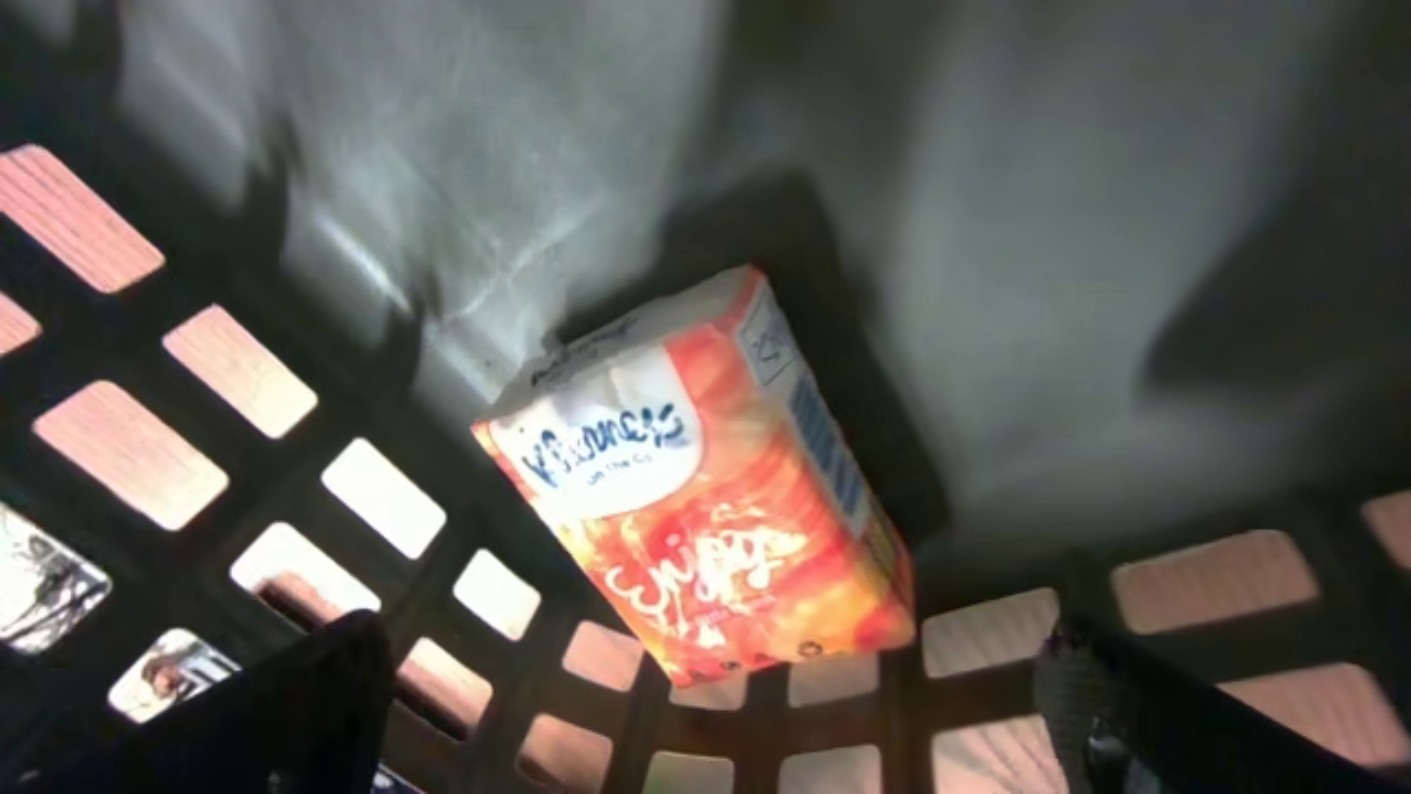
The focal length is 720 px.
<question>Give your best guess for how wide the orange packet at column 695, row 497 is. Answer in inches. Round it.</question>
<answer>about 2in</answer>
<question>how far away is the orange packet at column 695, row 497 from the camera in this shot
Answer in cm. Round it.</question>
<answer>about 12cm</answer>
